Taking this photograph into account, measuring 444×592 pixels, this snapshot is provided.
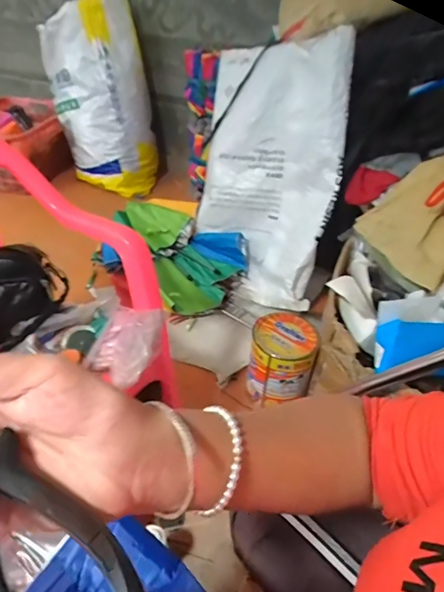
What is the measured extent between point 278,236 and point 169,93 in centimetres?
114.2

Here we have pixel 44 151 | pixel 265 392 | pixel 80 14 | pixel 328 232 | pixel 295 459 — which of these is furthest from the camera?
pixel 44 151

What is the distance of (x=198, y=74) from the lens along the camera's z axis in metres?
1.526

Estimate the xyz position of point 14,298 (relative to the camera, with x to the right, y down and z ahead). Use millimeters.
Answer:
(-326, 4, 643)

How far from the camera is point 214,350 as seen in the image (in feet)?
3.760

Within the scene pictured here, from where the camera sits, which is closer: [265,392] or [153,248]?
[265,392]

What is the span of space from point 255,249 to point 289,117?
1.327ft

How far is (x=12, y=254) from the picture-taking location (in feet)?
2.110

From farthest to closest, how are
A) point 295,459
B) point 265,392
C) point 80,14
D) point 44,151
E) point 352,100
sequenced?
point 44,151, point 80,14, point 352,100, point 265,392, point 295,459

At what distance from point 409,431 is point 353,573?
21.9 cm

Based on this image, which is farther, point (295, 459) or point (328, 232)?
point (328, 232)

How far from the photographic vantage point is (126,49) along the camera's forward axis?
1.710 meters

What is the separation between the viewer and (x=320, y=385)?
877 millimetres

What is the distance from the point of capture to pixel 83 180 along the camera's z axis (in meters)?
1.932

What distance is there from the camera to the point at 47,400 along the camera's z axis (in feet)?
0.582

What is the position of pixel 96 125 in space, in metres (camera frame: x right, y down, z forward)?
(-0.537, -0.731, 1.750)

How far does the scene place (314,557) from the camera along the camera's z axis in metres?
0.409

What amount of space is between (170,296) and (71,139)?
1.138 meters

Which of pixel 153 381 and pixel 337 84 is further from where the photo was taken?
pixel 337 84

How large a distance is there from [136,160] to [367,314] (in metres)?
1.352

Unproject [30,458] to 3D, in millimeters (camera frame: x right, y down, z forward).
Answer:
(-87, 74, 185)

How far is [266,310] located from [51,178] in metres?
1.330

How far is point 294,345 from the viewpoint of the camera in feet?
3.011
